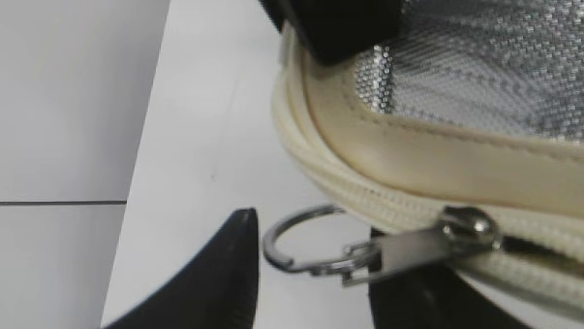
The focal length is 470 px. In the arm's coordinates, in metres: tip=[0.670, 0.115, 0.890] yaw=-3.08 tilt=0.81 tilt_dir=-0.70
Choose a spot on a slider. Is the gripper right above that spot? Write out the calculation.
Slider: at (468, 229)
Spot straight below the gripper: (474, 225)
Gap right in the picture ≈ 0.043 m
Gap up in the picture ≈ 0.009 m
Picture right, in the arm's axes = (cos(yaw), sin(yaw)) = (cos(-3.08), sin(-3.08)) = (-0.998, -0.062)
Picture up, in the arm's axes = (-sin(yaw), cos(yaw)) = (0.062, -0.998)
Move = gap right * picture right + gap up * picture up = 0.043 * (-0.998, -0.062) + 0.009 * (0.062, -0.998) = (-0.042, -0.012) m
Goal = tip + move = (0.670, 0.115) + (-0.042, -0.012) = (0.628, 0.103) m
Length of the move = sqrt((-0.042)^2 + (-0.012)^2) = 0.044 m
Lined up (within 0.02 m)? 0.044 >= 0.02, so no
